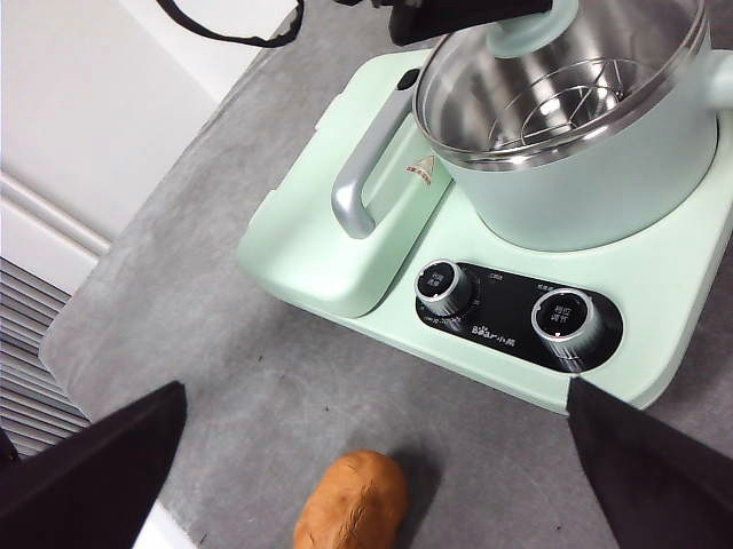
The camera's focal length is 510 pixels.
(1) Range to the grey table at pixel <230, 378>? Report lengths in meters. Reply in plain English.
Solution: Looks like 0.504 m.
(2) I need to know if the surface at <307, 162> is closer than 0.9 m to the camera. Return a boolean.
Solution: true
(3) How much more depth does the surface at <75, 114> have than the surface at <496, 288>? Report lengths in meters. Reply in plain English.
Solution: The gap is 0.986 m.
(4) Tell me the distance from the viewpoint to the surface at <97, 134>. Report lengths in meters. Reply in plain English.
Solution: 1.357 m from the camera.
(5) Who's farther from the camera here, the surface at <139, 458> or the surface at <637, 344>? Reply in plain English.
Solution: The surface at <637, 344>, it's more distant.
